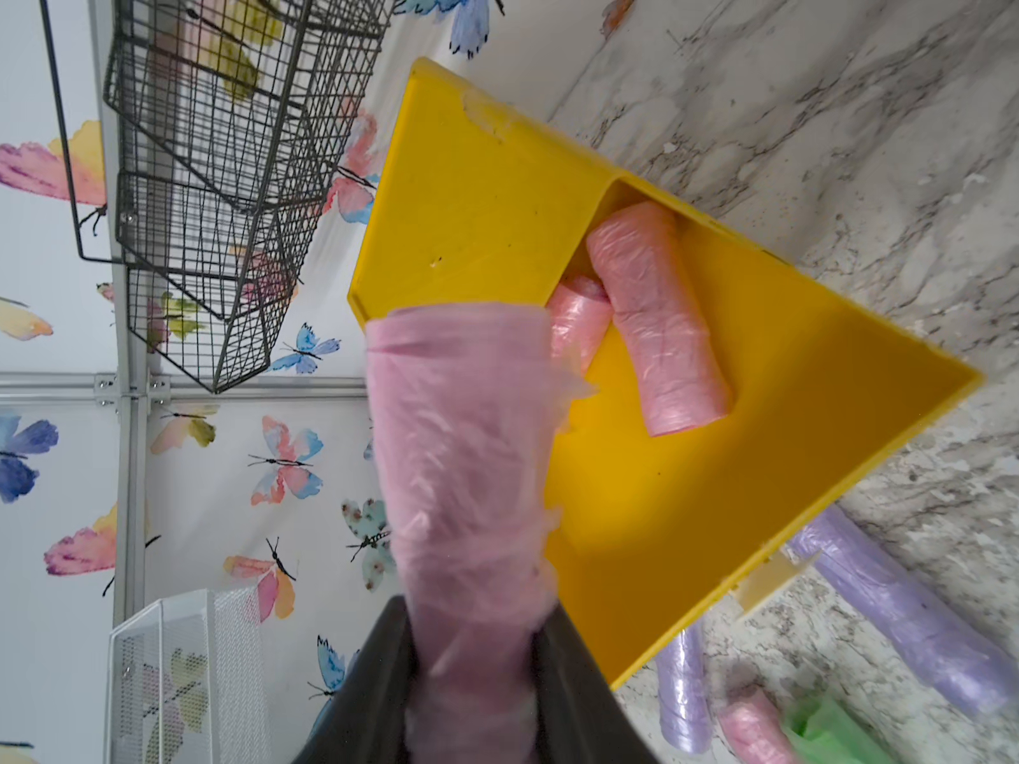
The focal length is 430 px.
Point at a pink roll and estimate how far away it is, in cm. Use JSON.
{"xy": [634, 245], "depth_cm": 20.3}
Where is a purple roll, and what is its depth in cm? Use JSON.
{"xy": [953, 659], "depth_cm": 22.2}
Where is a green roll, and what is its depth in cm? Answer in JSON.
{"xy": [825, 736], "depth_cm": 26.0}
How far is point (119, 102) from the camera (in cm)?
32.2
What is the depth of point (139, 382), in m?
0.61
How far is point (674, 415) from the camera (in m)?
0.19
